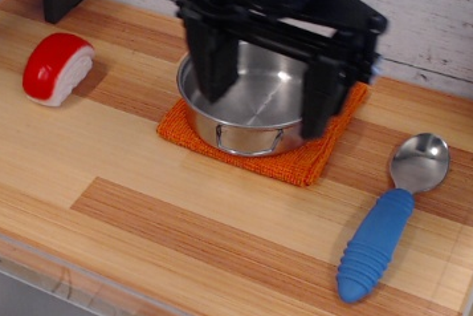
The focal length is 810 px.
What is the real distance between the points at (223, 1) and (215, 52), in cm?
2.4
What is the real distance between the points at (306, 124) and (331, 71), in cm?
3.6
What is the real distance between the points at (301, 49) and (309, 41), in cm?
0.5
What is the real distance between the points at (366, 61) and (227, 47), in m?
0.075
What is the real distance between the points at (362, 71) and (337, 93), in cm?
1.5
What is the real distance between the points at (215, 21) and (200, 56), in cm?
1.9
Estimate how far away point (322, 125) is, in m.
0.368
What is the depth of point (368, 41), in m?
0.338
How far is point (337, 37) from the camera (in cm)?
34.5
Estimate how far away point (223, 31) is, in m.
0.377
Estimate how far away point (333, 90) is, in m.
0.350
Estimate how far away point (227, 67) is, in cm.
40.0
